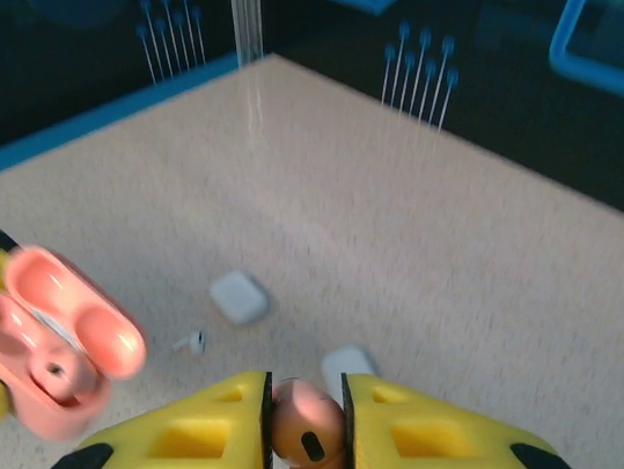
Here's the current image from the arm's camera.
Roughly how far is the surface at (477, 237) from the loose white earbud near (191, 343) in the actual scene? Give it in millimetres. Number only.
344
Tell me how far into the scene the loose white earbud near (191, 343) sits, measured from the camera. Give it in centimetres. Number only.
42.6
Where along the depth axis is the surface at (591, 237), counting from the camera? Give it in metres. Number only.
0.542
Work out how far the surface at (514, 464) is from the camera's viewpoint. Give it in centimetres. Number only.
5.8
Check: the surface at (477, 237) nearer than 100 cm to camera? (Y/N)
Y
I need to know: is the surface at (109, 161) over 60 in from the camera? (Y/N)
N
